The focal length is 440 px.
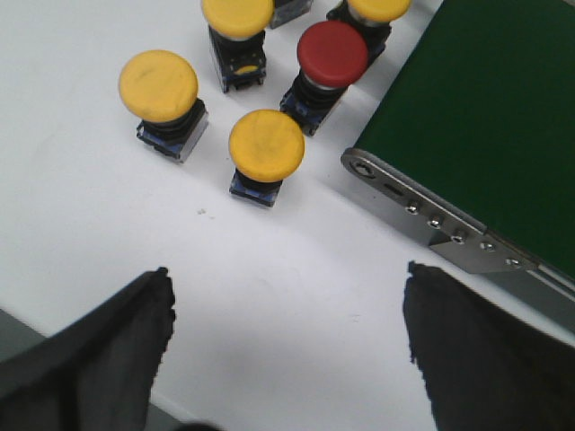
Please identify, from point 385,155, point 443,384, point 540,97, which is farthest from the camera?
point 540,97

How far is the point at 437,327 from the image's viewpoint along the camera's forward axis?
0.332ft

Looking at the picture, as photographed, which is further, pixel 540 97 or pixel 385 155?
pixel 540 97

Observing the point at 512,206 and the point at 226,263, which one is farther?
the point at 226,263

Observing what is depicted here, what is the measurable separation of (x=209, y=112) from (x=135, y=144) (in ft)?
0.173

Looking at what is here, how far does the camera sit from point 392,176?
22.7cm

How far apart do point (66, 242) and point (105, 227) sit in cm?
2.3

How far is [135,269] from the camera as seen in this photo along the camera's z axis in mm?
269

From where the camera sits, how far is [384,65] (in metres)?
0.319

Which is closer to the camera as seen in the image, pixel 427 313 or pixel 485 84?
pixel 427 313

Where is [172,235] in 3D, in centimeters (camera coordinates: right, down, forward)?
(-7.2, 2.5, 27.7)

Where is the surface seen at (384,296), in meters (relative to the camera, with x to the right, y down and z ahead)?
(0.062, 0.065, 0.285)

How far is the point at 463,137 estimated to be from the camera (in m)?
0.238

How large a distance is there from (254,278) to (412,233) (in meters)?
0.110

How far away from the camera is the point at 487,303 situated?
0.094 metres

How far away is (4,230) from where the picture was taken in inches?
10.41

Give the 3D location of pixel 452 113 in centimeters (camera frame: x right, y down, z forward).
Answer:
(8.9, -4.5, 24.1)

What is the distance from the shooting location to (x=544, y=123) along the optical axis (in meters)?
0.247

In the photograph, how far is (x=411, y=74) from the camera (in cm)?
24.4

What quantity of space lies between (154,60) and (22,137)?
0.389 feet

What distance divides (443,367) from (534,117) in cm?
19.8

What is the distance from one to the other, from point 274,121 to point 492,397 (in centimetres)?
16.7

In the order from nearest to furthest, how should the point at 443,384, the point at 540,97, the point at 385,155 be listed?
1. the point at 443,384
2. the point at 385,155
3. the point at 540,97
